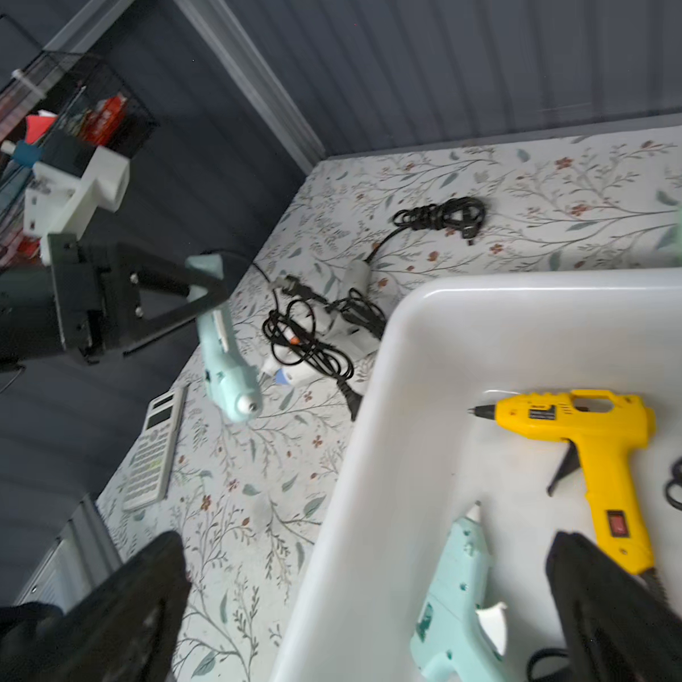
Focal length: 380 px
Does moving the mint hot melt glue gun at pixel (224, 360) leftward, as the camera sees it, eat into the gap between it and the yellow gun at pixel (589, 425)?
(A) no (B) yes
-> A
Suppose I rotate this shot 90° clockwise to make it portrait. Will the mint hot melt glue gun at pixel (224, 360) sit lower or higher in the frame than the yellow gun at pixel (589, 425)?
(A) lower (B) higher
-> B
